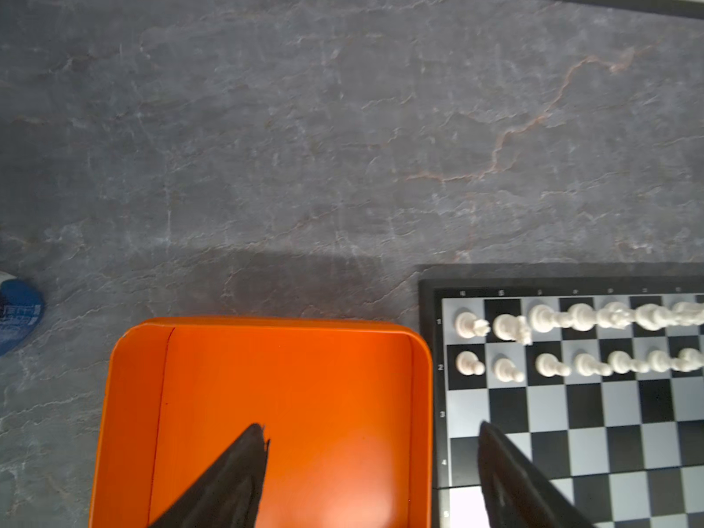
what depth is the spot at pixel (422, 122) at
about 25.5 centimeters

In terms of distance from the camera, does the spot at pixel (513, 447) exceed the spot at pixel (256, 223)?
no

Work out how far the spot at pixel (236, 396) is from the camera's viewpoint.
about 22.2 centimeters

